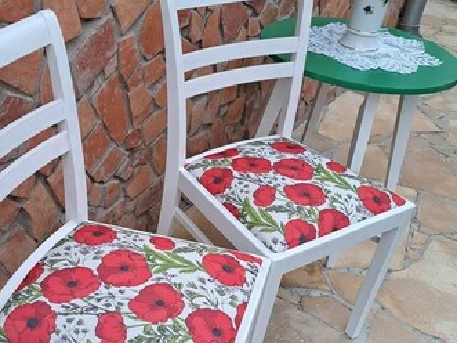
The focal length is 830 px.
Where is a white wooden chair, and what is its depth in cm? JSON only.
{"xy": [76, 285], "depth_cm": 139.7}
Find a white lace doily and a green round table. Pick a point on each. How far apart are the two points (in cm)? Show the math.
White lace doily: pixel (374, 60), depth ≈ 195.9 cm
Green round table: pixel (372, 90), depth ≈ 184.0 cm
Offset across the image ≈ 9.7 cm
Depth offset = 195.9 - 184.0 = 11.9 cm
Total distance = √(offset across the image² + depth offset²) = √(9.7² + 11.9²) = 15.4 cm
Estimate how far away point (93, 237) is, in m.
1.523
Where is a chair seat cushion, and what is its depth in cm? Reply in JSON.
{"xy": [134, 317], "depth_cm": 134.0}
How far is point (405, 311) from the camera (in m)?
2.051
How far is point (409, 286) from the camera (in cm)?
214.2
